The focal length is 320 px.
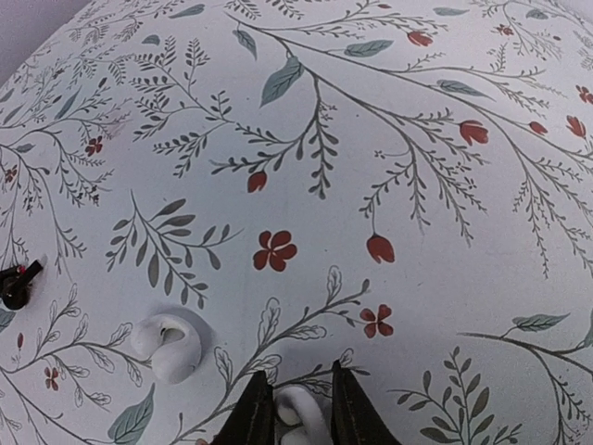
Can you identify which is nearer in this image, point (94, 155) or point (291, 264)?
point (291, 264)

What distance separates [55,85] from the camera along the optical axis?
196 millimetres

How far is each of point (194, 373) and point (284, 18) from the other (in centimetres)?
20.6

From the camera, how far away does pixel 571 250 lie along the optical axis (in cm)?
10.0

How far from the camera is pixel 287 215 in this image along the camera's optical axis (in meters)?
0.122

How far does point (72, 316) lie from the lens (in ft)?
0.378

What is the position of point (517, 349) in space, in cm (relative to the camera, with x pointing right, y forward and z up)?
(8.1, 9.0, -4.7)

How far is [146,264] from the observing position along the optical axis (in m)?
0.121

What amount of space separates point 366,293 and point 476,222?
53mm

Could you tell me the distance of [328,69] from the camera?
152 mm

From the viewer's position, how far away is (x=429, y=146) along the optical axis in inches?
5.00

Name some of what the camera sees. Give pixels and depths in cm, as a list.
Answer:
- white bud [298, 403]: 9.2 cm

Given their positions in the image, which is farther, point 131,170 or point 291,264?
point 131,170

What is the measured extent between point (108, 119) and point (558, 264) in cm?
24.4

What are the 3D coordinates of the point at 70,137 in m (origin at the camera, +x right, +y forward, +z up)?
(-0.146, 0.162, 0.053)

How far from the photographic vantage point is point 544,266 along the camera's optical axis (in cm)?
10.0

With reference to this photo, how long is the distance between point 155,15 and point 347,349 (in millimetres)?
281

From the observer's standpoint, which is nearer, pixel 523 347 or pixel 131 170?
pixel 523 347
